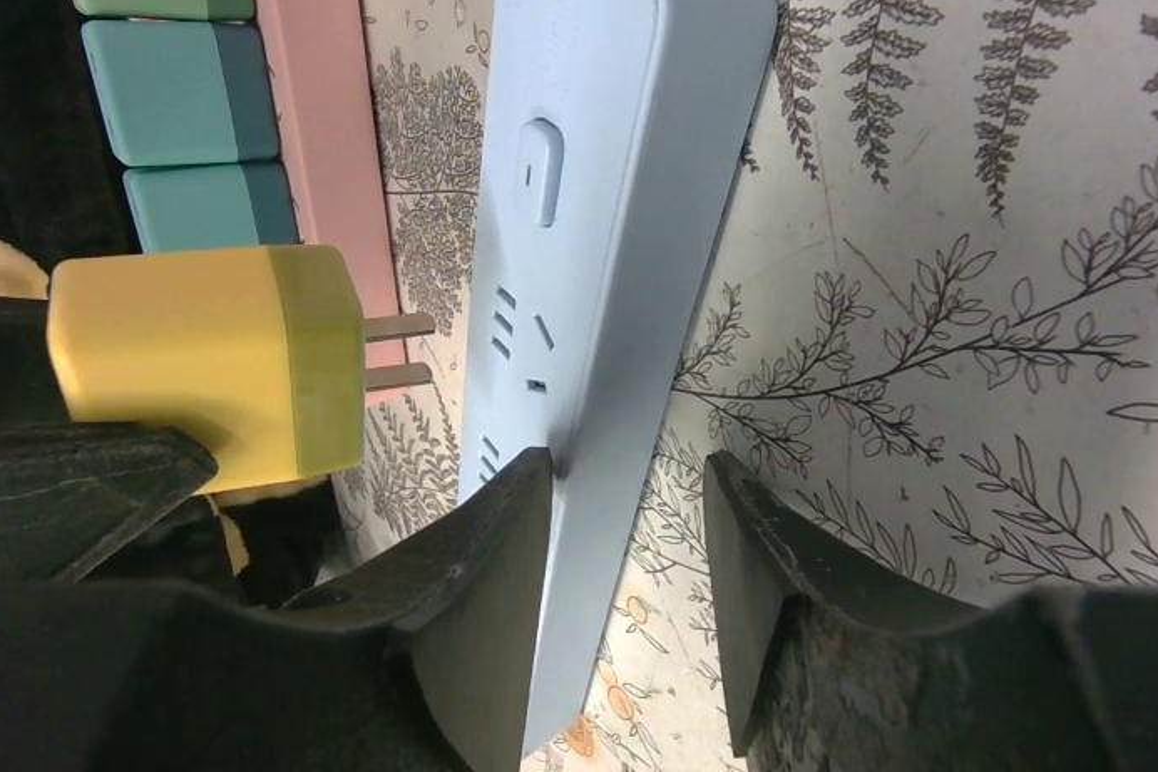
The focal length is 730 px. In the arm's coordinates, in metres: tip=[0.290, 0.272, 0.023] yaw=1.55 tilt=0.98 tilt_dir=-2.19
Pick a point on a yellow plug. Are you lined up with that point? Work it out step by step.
Yellow plug: at (208, 340)
Going straight down, the gripper lands at: (690, 442)
Error right in the picture ≈ -0.022 m
Error up in the picture ≈ 0.037 m
Picture right, in the arm's axes = (cos(yaw), sin(yaw)) = (cos(1.55), sin(1.55)) = (0.021, 1.000)
Picture up, in the arm's axes = (-sin(yaw), cos(yaw)) = (-1.000, 0.021)
Move = error right × picture right + error up × picture up = -0.022 × (0.021, 1.000) + 0.037 × (-1.000, 0.021) = (-0.037, -0.021) m
Target = tip + move = (0.290, 0.272) + (-0.037, -0.021) = (0.253, 0.251) m
Distance to move = √((-0.037)² + (-0.021)²) = 0.043 m
Lined up (within 0.02 m)? 0.043 ≥ 0.02, so no
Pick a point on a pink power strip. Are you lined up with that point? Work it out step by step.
Pink power strip: at (312, 39)
Going straight down, the gripper lands at: (690, 442)
Error right in the picture ≈ -0.150 m
Error up in the picture ≈ 0.088 m
Picture right, in the arm's axes = (cos(yaw), sin(yaw)) = (cos(1.55), sin(1.55)) = (0.021, 1.000)
Picture up, in the arm's axes = (-sin(yaw), cos(yaw)) = (-1.000, 0.021)
Move = error right × picture right + error up × picture up = -0.150 × (0.021, 1.000) + 0.088 × (-1.000, 0.021) = (-0.091, -0.148) m
Target = tip + move = (0.290, 0.272) + (-0.091, -0.148) = (0.199, 0.124) m
Distance to move = √((-0.091)² + (-0.148)²) = 0.174 m
Lined up (within 0.02 m)? 0.174 ≥ 0.02, so no
